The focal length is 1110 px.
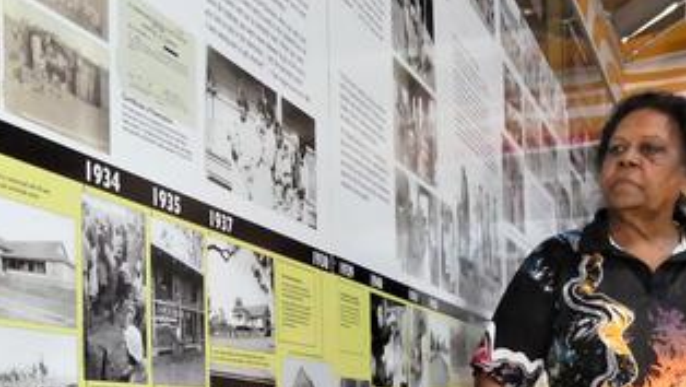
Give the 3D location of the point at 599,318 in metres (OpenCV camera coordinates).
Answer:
(0.45, 0.22, 2.03)

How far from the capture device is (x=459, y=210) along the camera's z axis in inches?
98.4

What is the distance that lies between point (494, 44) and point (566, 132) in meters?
1.61

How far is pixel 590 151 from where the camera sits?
201 inches

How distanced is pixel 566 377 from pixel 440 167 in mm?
514

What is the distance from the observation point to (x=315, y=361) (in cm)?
152

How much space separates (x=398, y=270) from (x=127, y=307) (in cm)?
104

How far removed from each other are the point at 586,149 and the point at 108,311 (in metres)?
4.25

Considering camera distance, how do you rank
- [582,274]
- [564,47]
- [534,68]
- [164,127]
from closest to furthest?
[164,127]
[582,274]
[534,68]
[564,47]

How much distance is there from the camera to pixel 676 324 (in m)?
2.02

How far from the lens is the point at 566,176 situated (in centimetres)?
446

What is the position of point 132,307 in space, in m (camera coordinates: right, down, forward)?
(-0.19, 0.10, 1.00)

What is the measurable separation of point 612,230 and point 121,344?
53.6 inches

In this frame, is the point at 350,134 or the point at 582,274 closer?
the point at 350,134

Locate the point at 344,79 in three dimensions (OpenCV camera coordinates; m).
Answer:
(0.00, -0.17, 1.71)

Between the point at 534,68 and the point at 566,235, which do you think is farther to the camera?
the point at 534,68

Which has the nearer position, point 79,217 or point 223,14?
point 79,217

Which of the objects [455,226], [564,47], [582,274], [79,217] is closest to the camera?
[79,217]

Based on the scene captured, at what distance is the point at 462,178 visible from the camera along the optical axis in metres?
2.53

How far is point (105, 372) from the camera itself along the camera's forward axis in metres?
0.95

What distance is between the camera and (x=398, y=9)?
2.06m

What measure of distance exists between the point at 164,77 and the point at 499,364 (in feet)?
3.78

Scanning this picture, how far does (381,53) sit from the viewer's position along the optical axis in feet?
6.31
